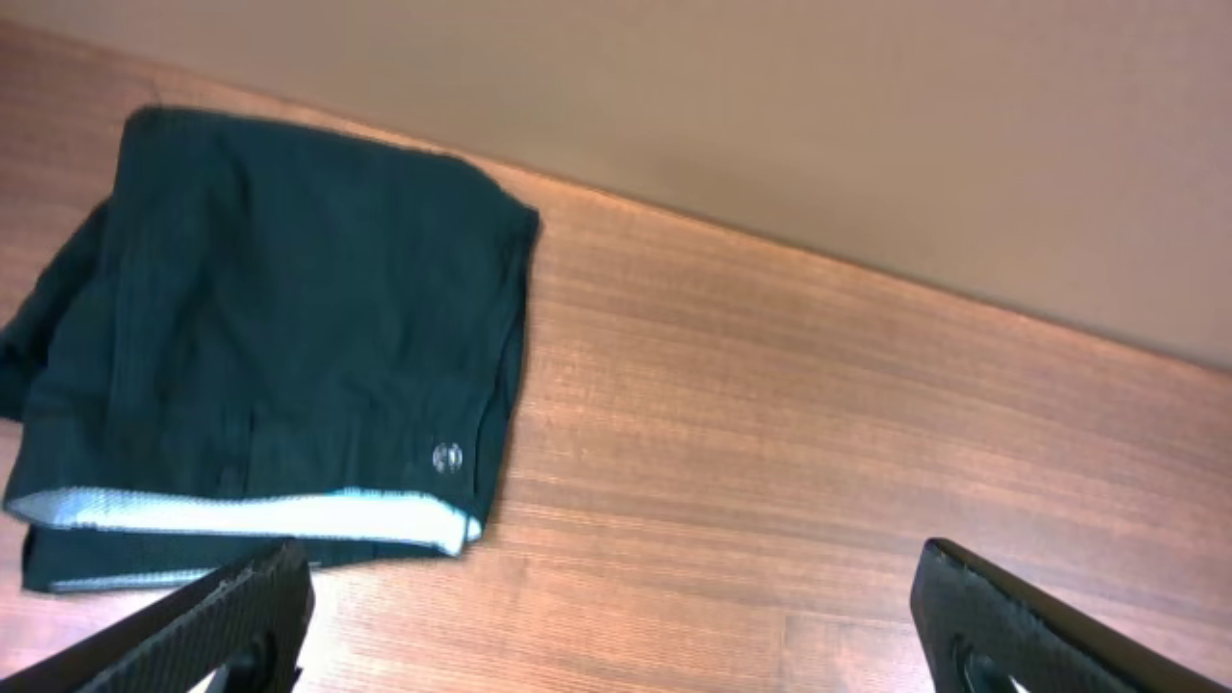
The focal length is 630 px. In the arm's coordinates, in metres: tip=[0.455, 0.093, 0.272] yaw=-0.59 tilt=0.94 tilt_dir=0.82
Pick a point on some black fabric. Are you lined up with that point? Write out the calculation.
Black fabric: pixel (262, 333)
Where the gripper would land, going straight down: (501, 632)
Gap right in the picture ≈ -0.147 m
Gap up in the picture ≈ 0.146 m
Picture right, in the arm's axes = (cos(yaw), sin(yaw)) = (cos(-0.59), sin(-0.59)) = (0.831, -0.556)
Picture up, in the arm's axes = (-sin(yaw), cos(yaw)) = (0.556, 0.831)
Move = gap right * picture right + gap up * picture up = -0.147 * (0.831, -0.556) + 0.146 * (0.556, 0.831) = (-0.041, 0.203) m
Target = tip + move = (0.455, 0.093) + (-0.041, 0.203) = (0.414, 0.296) m
Length of the move = sqrt((-0.041)^2 + 0.203^2) = 0.207 m
Lined up (within 0.02 m)? 0.207 >= 0.02, so no
